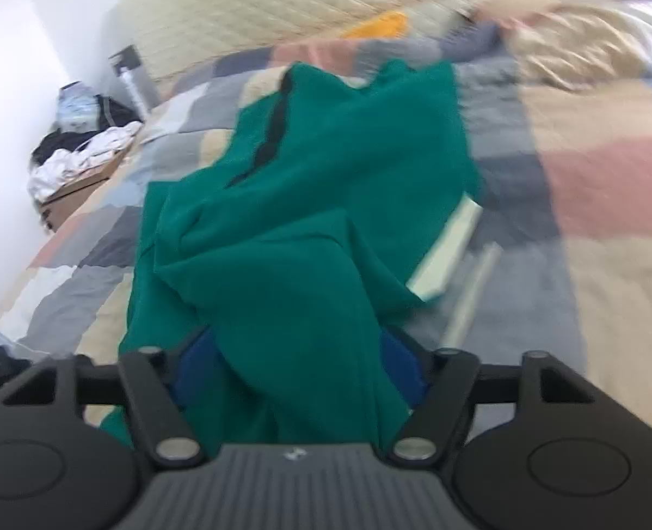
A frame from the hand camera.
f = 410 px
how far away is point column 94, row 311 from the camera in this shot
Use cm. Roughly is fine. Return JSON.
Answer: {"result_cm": 50}
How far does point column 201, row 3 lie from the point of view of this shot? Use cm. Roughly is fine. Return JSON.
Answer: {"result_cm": 95}
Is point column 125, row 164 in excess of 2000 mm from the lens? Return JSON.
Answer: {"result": false}
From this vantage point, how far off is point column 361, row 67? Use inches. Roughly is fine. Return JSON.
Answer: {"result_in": 26}
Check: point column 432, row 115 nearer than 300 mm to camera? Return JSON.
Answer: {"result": false}
